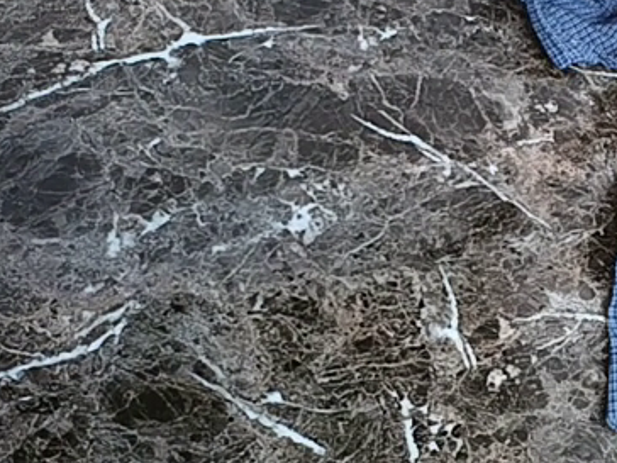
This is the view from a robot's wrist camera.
Input: Estimate how far from the lens the surface at (561, 323) is. Give it in centimetres. Say it as you would aloud.
Output: thirty-eight centimetres
Input: How far back from the lens is the surface at (477, 290), in centimetres? Say it as you would aloud.
Output: thirty-eight centimetres
Input: what is distance of the surface at (205, 121) to the camera
Give it in centimetres. Say it as you would aloud.
Output: thirty-eight centimetres
Input: I want to know how far the surface at (470, 90) is from the camera. Give it in centimetres. Say it as you would aloud.
Output: forty-five centimetres
